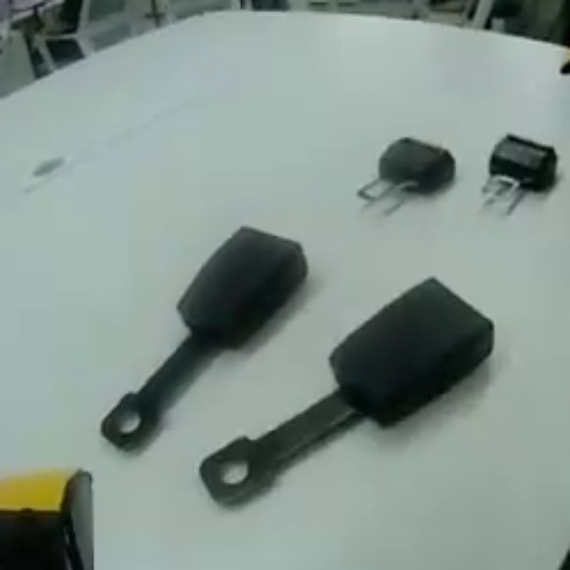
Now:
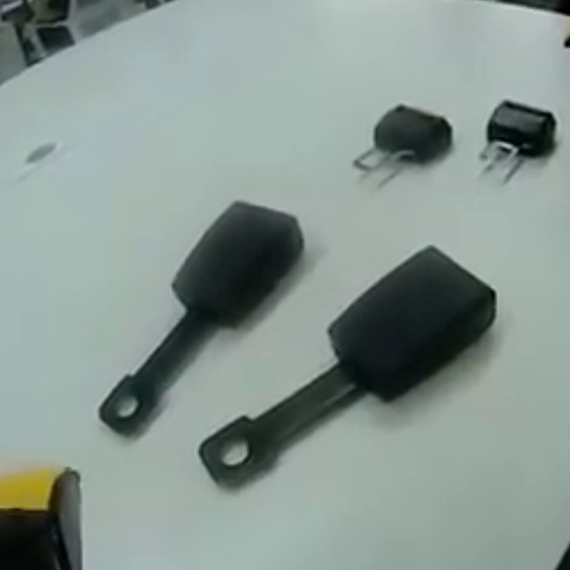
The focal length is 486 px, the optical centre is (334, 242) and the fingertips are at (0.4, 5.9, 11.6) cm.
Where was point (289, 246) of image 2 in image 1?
[293, 272]
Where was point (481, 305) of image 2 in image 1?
[480, 336]
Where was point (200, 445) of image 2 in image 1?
[201, 463]
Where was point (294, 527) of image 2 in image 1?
[291, 545]
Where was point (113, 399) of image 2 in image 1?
[115, 415]
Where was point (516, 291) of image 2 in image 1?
[513, 323]
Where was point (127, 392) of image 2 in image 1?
[129, 409]
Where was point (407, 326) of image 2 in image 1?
[406, 354]
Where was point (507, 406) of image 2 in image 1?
[501, 434]
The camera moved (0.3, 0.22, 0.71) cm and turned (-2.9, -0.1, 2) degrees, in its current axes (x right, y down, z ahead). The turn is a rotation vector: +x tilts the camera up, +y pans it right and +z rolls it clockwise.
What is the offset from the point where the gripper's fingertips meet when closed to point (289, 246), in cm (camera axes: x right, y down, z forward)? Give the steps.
Same point in image 1: (293, 272)
Lens distortion: small
Without the rotation = (293, 272) rotated by (2.9, 0.1, -2) degrees = (295, 249)
Shift in x = 295 - 289 = 6 px, too small to triangulate
Depth ≈ 28.5 cm
Right of the camera = (x - centre x) × depth / focal length = (289 - 334) × 28.5 / 486 = -2.6 cm
Down from the camera = (y - centre y) × depth / focal length = (246 - 242) × 28.5 / 486 = 0.2 cm
From the fingertips = (right, down, depth) - fingertips = (-2.6, 0.2, 28.5) - (0.4, 5.9, 11.6) = (-3.0, -5.7, 16.9) cm
Would closing now pinch that exact spot? no
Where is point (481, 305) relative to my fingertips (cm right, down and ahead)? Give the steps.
Same point in image 1: (480, 336)
Lens distortion: small
Without the rotation = (480, 336) rotated by (2.9, 0.1, -2) degrees = (482, 306)
Shift in x = 482 - 481 = 1 px, too small to triangulate
Depth ≈ 23.3 cm
Right of the camera ≈ 7.4 cm
Down from the camera ≈ 3.2 cm
From the fingertips = (right, down, depth) - fingertips = (7.4, 3.2, 23.3) - (0.4, 5.9, 11.6) = (7.0, -2.7, 11.7) cm
Would closing now pinch that exact spot? no
